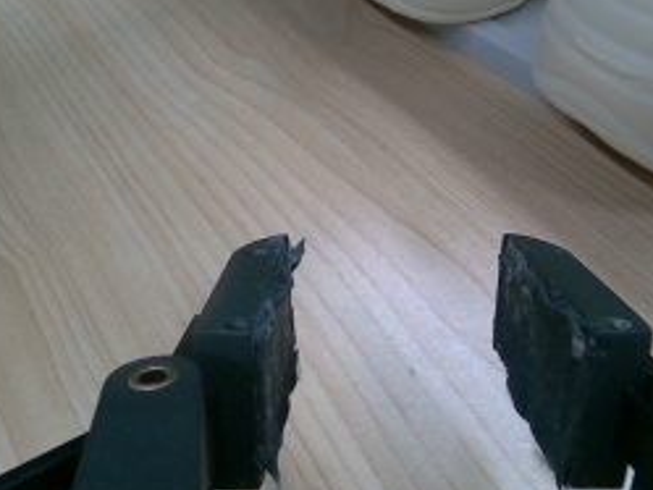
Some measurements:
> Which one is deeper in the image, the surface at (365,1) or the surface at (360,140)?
the surface at (365,1)
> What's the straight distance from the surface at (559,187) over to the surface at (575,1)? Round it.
6 centimeters
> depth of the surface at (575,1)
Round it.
14 centimeters
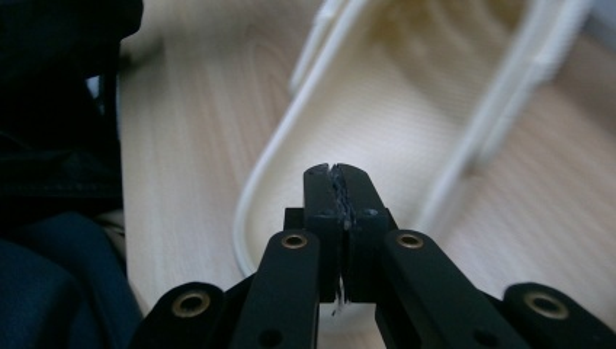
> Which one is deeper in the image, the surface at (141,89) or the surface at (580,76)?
the surface at (141,89)
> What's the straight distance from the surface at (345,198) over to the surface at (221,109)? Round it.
17 centimeters
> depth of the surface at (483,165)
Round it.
17 centimeters
